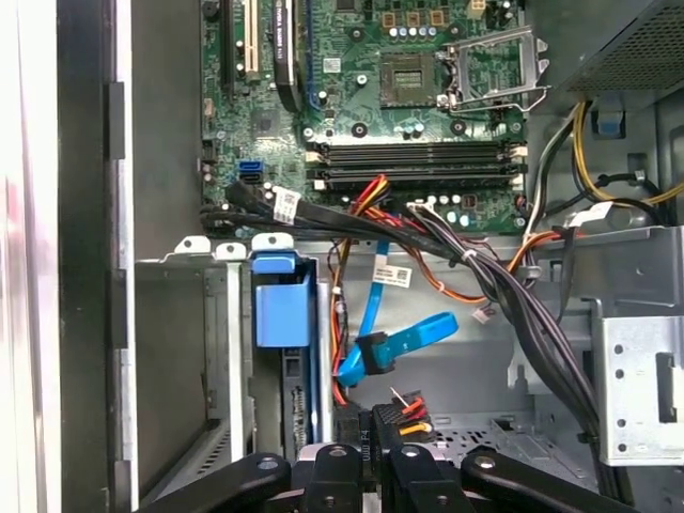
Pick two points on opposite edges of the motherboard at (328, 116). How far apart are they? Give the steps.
True size ~ 24.4 cm
Edge pixels: (203, 116), (524, 116)
Size in the image = 524 - 203 = 321 px
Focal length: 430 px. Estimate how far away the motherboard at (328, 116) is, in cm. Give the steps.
Depth = focal length * true size / size in the image = 430 * 24.4 / 321 = 32.7 cm
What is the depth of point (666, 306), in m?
0.182
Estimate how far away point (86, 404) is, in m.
0.162
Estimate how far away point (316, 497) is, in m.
0.088
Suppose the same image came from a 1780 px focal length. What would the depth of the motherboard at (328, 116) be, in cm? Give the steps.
Depth = focal length * true size / size in the image = 1780 * 24.4 / 321 = 135.3 cm
